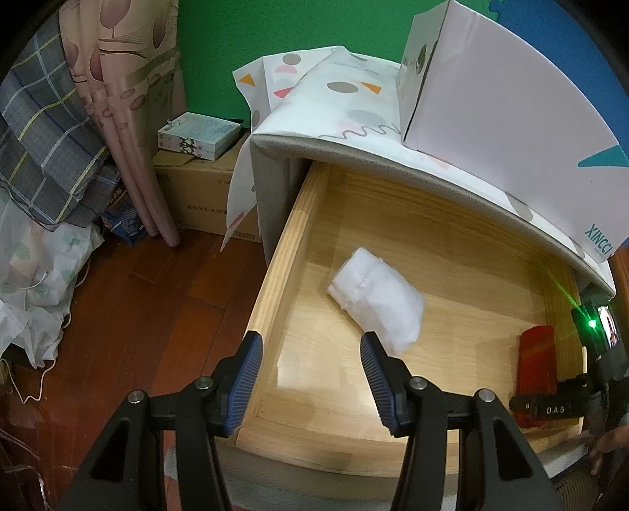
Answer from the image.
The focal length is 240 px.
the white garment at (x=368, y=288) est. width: 57 millimetres
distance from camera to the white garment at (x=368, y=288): 197 millimetres
